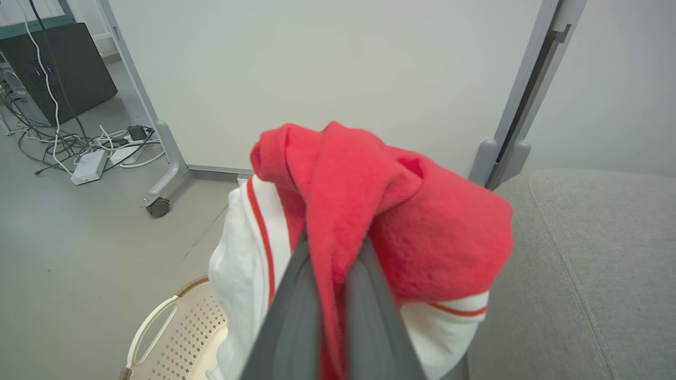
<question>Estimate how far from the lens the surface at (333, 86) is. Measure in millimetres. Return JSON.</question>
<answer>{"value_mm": 631}</answer>
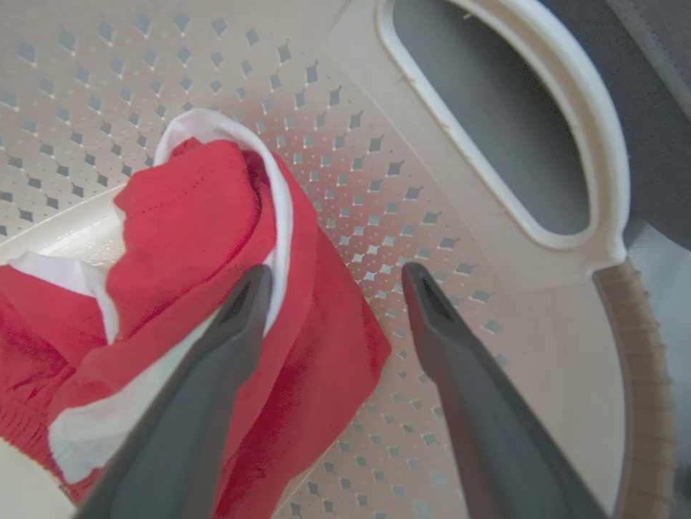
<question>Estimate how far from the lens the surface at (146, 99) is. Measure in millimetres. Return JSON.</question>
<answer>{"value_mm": 151}</answer>
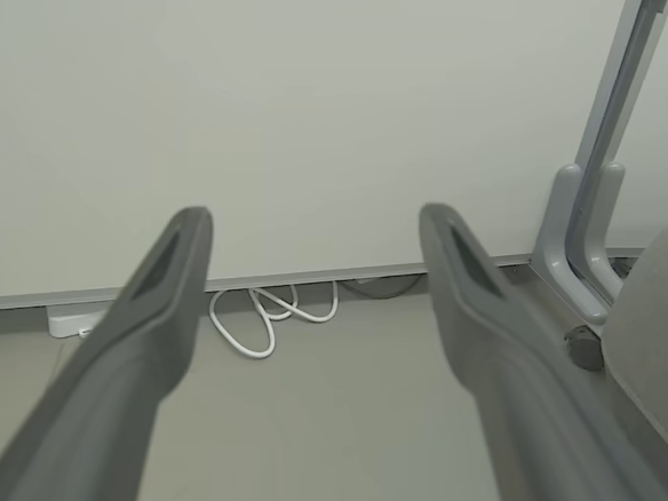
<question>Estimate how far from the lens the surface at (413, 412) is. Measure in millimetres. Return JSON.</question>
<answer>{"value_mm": 745}</answer>
